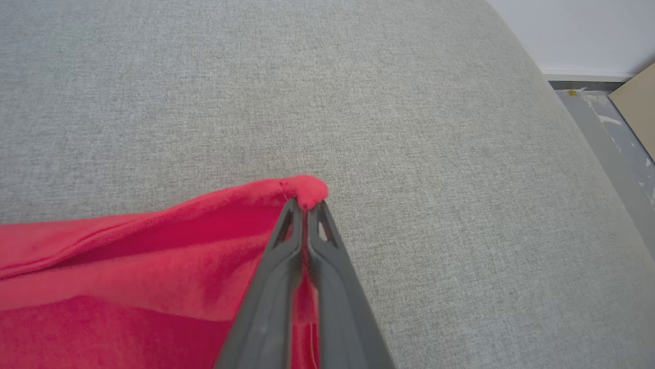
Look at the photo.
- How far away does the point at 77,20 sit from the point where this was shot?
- 17.9 cm
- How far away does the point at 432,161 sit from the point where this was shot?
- 18.0 cm
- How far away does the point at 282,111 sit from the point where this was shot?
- 17.3 cm
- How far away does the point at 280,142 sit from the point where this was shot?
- 16.2 cm
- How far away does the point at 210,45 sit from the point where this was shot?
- 18.8 cm
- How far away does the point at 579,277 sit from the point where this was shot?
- 16.9 cm
